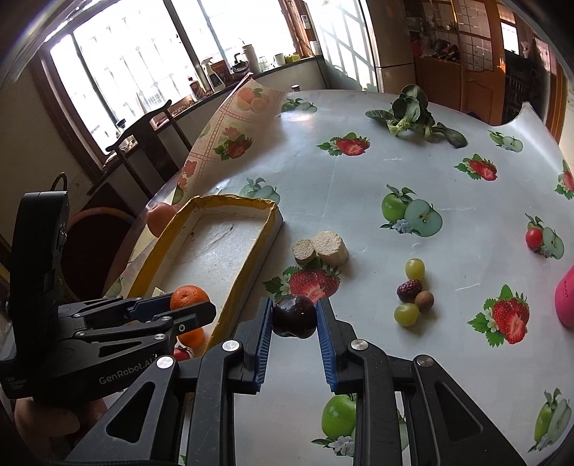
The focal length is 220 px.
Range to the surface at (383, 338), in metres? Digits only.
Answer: 0.198
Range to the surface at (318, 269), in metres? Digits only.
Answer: 0.274
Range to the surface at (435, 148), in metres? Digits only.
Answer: 0.317
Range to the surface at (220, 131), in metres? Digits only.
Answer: 0.452
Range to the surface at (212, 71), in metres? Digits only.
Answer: 1.001
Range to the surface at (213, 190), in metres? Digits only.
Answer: 0.434
